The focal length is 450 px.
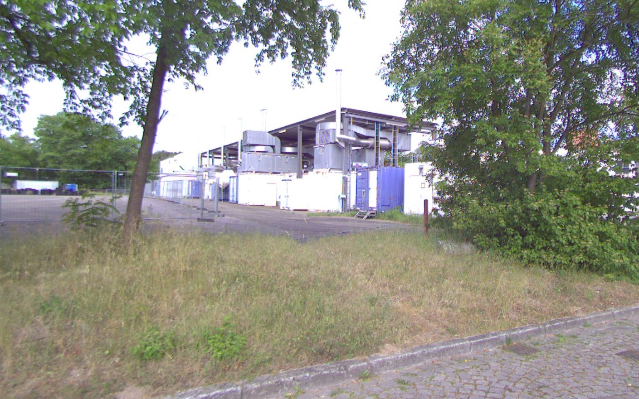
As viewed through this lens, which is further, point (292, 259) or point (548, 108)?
point (548, 108)

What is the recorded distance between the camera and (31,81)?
27.9ft

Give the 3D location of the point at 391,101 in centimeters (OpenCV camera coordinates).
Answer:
(118, -153, 717)

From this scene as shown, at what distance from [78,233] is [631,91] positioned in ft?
30.5

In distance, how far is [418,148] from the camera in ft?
36.5

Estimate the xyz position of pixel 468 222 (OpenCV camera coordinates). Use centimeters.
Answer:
(267, 39, 784)

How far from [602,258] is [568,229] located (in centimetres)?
76

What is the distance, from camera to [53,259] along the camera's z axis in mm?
6593

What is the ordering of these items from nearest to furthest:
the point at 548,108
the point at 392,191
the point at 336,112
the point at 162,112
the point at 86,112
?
the point at 162,112
the point at 86,112
the point at 548,108
the point at 392,191
the point at 336,112

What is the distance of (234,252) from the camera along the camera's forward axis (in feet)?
24.6

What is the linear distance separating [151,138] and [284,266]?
107 inches

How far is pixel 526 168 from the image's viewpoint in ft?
21.9

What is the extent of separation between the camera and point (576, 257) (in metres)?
6.61

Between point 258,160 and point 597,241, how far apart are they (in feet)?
118

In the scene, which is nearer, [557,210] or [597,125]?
[557,210]

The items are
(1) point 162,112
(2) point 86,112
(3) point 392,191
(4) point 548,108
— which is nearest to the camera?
(1) point 162,112

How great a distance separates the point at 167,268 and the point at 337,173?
25142 mm

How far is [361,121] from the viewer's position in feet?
104

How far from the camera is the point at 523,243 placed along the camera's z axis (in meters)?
7.55

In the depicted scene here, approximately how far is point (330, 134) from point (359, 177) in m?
5.39

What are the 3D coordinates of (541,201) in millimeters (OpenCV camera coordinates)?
(3538, 36, 6868)

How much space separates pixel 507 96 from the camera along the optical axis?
8936mm

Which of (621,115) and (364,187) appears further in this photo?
(364,187)
